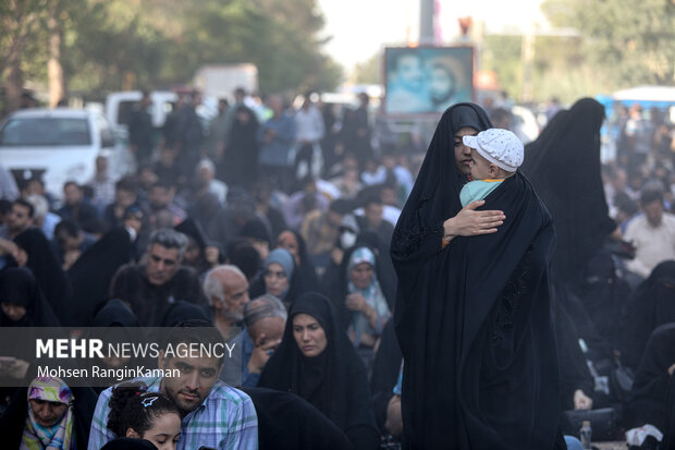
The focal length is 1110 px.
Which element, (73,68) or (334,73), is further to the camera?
(334,73)

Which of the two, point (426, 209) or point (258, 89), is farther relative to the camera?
point (258, 89)

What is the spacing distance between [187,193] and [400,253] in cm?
995

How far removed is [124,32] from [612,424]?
3005 cm

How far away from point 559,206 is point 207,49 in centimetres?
4044

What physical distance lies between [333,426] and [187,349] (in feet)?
2.74

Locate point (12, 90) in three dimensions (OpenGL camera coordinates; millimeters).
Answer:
(-6318, 2603, -21625)

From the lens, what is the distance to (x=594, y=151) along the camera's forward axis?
6473 mm

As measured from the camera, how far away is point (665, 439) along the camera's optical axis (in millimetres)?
5250

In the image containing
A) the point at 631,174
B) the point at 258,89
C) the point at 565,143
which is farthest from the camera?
the point at 258,89

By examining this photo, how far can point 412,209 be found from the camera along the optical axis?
4.14 metres

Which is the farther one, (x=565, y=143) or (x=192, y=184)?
(x=192, y=184)

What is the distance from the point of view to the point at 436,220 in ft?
13.5

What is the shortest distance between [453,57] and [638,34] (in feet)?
57.0

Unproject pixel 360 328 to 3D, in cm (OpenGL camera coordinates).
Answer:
(16, -70, -754)

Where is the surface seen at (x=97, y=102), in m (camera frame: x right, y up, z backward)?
(-7.26, 3.69, -33.66)

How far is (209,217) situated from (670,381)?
250 inches

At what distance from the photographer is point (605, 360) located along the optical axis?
729 cm

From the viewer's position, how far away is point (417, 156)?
16234 millimetres

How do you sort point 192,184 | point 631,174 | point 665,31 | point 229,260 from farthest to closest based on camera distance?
point 665,31 > point 631,174 > point 192,184 > point 229,260

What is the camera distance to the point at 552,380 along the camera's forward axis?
4.01 m

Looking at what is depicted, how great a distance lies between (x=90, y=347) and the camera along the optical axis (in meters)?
5.78

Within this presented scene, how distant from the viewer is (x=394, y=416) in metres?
5.84
